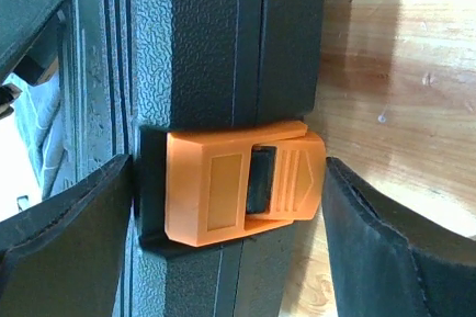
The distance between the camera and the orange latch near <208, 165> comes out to 4.7 inches.
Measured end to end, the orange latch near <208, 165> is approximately 1.9 inches.
